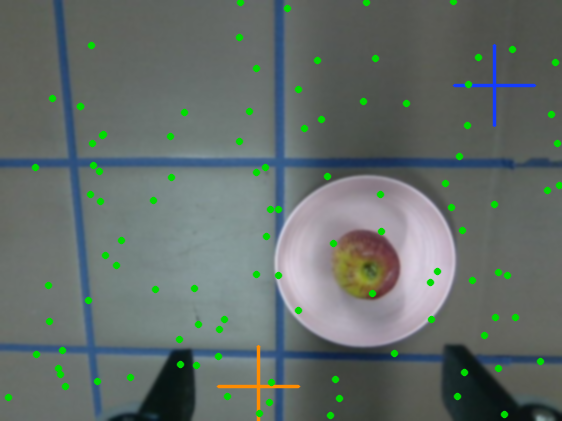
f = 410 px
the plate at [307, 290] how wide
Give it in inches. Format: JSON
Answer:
{"result_in": 7.8}
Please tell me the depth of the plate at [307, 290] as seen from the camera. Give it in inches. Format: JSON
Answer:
{"result_in": 19.0}
